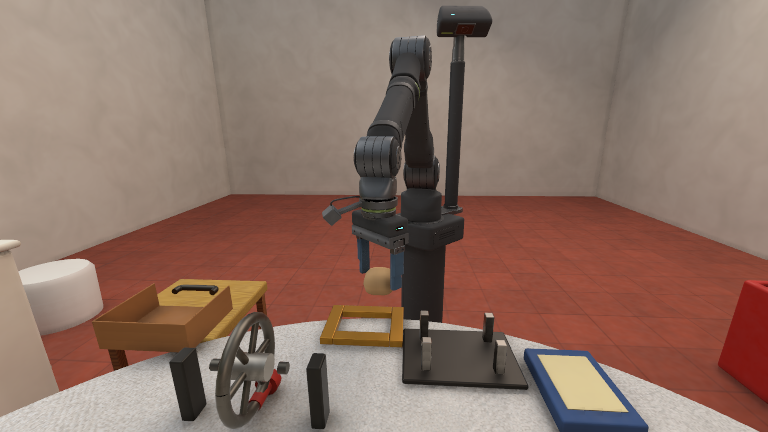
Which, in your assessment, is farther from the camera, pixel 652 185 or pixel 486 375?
pixel 652 185

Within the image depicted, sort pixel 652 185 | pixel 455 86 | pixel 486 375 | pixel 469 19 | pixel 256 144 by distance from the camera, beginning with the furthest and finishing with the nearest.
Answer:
pixel 256 144 > pixel 652 185 > pixel 455 86 > pixel 469 19 > pixel 486 375

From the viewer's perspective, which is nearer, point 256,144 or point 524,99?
point 524,99

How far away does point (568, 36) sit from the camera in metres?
4.877

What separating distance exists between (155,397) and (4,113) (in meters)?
3.631

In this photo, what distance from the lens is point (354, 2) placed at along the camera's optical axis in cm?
496.6

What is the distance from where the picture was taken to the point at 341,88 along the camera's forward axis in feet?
17.450

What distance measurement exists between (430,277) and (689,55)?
4649mm

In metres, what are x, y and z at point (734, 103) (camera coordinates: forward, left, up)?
(3.159, -3.467, 1.113)

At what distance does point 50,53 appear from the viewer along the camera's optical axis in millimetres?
2933

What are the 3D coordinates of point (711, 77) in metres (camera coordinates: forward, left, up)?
(3.402, -3.489, 1.475)

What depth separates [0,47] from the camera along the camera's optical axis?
2574 millimetres

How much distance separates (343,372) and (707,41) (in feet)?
16.666

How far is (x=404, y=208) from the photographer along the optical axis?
45.31 inches

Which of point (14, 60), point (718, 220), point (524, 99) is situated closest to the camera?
point (14, 60)

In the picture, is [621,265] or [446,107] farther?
[446,107]

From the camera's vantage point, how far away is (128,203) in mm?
3771

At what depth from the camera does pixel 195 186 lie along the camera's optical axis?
4958 mm

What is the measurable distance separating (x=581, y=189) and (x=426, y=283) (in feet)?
17.724

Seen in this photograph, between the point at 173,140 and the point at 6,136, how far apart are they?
1913mm

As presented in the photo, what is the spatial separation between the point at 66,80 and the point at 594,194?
7.148 metres

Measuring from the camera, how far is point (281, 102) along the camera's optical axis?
214.57 inches

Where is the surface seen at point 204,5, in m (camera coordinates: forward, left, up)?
(5.127, 2.882, 3.379)
